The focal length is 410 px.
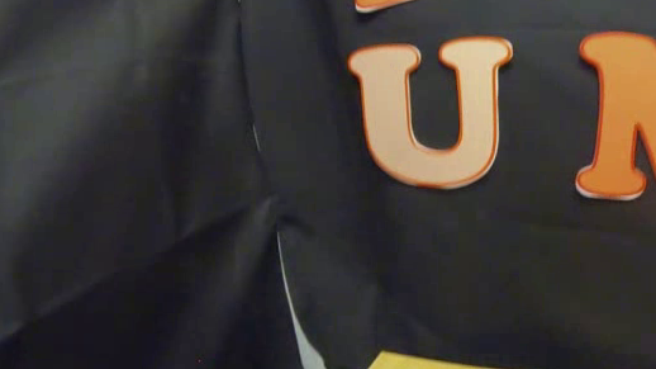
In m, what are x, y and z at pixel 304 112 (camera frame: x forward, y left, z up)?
(0.985, 0.063, 0.200)

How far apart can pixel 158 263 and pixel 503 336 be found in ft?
2.406

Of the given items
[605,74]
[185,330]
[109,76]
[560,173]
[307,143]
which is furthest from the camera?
[307,143]

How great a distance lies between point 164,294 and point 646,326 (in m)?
0.964

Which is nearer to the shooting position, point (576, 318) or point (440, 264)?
point (576, 318)

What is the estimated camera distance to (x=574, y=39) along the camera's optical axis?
53.9cm

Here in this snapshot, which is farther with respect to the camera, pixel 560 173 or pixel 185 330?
pixel 185 330

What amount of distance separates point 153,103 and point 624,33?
0.883 m

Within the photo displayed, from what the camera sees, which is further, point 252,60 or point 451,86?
point 252,60

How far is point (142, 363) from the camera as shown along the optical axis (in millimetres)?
709

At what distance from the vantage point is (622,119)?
0.508 metres

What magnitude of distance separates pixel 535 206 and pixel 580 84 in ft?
0.839

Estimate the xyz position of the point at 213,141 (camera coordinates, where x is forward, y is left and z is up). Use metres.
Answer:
(0.945, 0.279, 0.119)

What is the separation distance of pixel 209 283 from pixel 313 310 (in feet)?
1.183

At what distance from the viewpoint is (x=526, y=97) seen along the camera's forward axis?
615mm

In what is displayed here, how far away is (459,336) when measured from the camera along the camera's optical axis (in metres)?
0.776

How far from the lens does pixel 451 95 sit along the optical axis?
71.4 cm

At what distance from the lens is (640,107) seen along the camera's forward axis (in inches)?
18.98

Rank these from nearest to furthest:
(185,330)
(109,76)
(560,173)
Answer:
(560,173) < (109,76) < (185,330)

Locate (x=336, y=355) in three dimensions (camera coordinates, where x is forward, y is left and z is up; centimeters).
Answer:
(113.1, -0.2, -58.2)

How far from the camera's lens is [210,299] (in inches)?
35.85

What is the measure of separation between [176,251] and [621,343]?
92.9 centimetres

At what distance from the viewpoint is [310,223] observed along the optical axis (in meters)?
1.049
